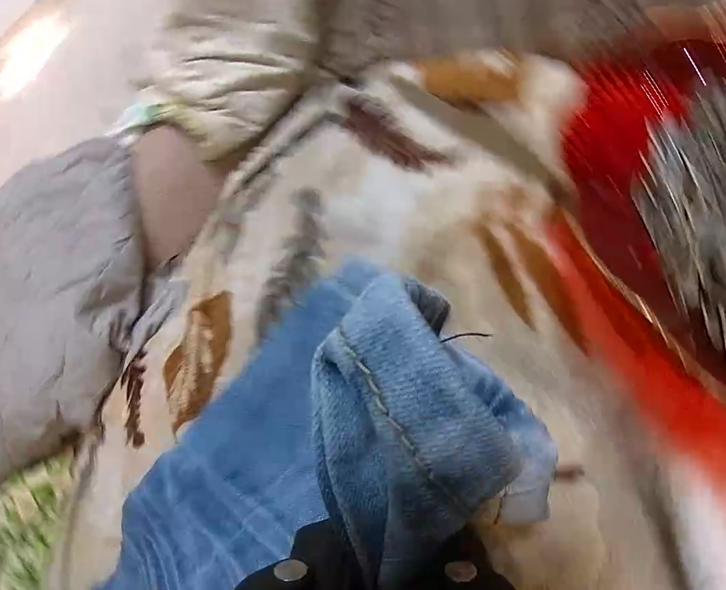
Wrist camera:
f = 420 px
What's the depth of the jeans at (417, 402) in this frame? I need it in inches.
3.3 inches.
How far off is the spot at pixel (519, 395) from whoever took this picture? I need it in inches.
5.4 inches.
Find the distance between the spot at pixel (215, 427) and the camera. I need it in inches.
6.5 inches.
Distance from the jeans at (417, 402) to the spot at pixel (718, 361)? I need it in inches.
3.6 inches.
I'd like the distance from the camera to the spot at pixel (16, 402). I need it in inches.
13.8 inches.
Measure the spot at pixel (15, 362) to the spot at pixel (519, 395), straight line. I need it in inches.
19.9 inches.
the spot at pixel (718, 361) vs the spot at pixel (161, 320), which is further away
The spot at pixel (161, 320).
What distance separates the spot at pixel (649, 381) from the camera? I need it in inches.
4.0 inches.
